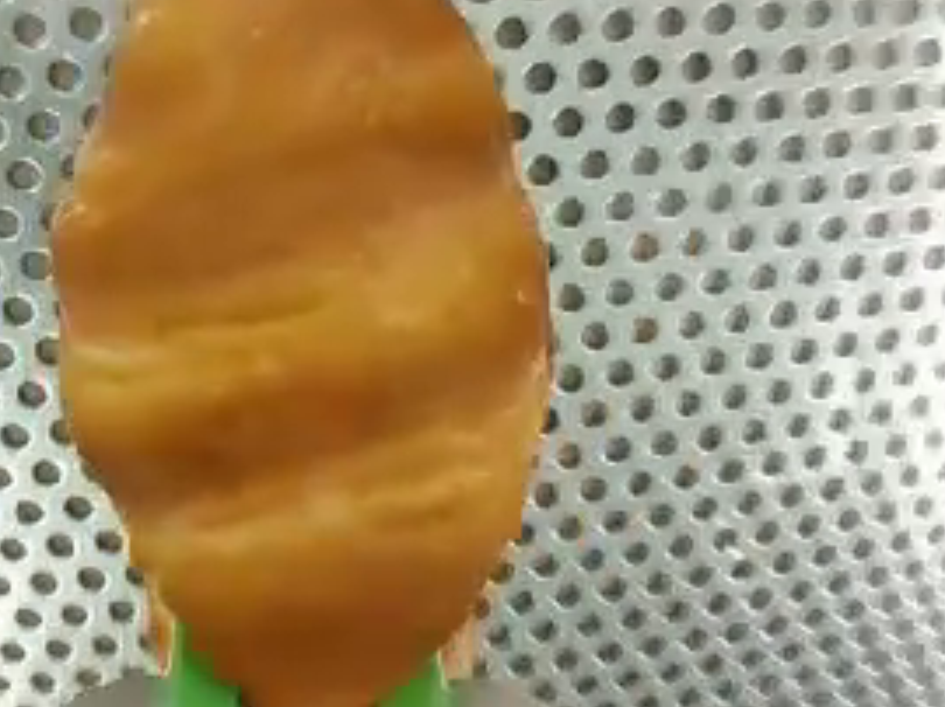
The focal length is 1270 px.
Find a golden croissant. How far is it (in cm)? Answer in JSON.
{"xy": [292, 239], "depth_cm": 11.1}
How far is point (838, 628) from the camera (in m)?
0.22
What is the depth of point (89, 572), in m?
0.21
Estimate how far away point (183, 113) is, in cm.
11.4
